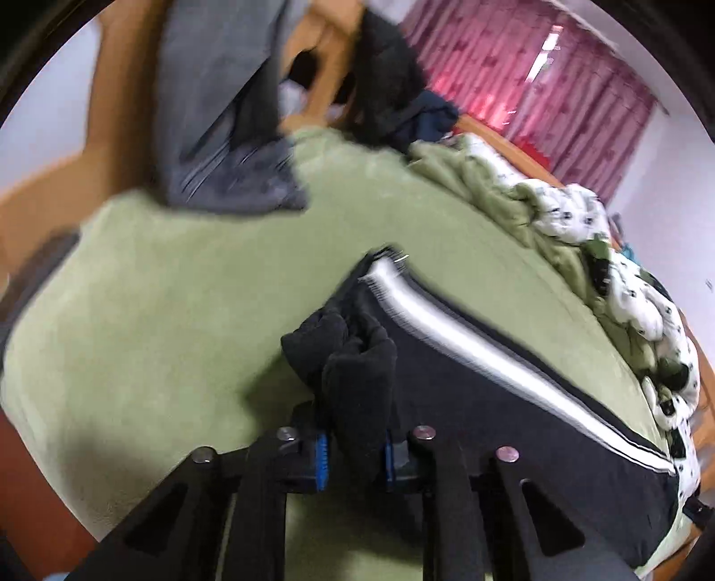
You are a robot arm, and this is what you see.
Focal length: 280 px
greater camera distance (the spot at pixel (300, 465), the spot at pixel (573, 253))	the spot at pixel (573, 253)
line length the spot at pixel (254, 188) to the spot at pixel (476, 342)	28 centimetres
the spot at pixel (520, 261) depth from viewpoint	56 centimetres
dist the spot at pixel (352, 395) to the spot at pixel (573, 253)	90 centimetres
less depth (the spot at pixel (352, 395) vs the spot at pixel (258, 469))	the spot at pixel (258, 469)
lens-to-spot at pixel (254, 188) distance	27 centimetres
